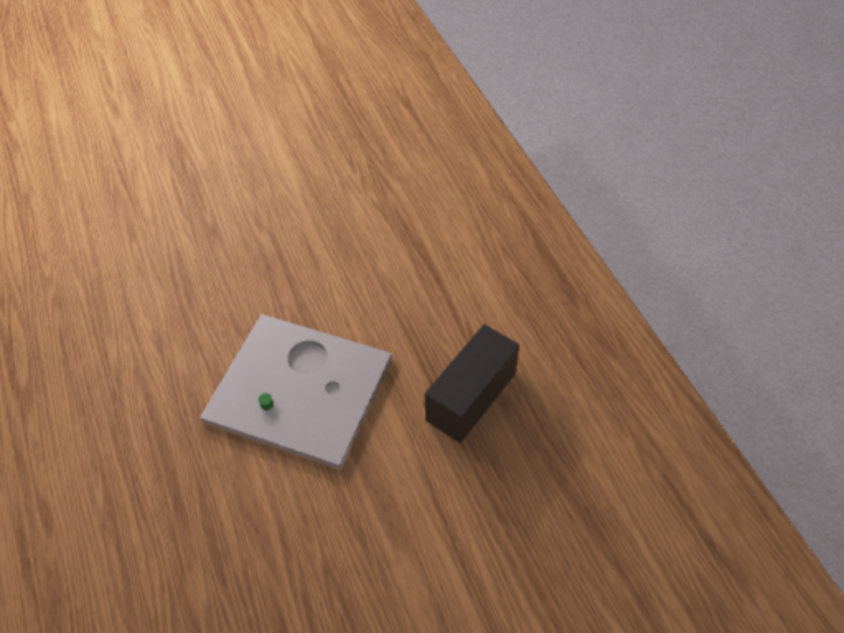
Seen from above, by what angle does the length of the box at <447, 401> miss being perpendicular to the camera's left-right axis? 39°
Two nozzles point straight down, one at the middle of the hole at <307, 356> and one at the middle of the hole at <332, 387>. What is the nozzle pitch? 4 cm
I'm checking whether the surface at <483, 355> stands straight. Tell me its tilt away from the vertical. 90°
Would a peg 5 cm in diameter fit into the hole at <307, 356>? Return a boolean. false
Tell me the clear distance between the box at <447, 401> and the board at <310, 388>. 5 cm
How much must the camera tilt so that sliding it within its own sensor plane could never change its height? 35°
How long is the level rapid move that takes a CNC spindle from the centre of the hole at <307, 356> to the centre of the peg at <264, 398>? 6 cm
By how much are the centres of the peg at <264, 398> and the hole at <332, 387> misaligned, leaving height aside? 6 cm
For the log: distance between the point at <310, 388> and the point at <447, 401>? 13 cm
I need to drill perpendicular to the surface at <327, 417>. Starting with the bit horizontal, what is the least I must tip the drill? 90°
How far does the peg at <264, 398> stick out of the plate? 1 cm
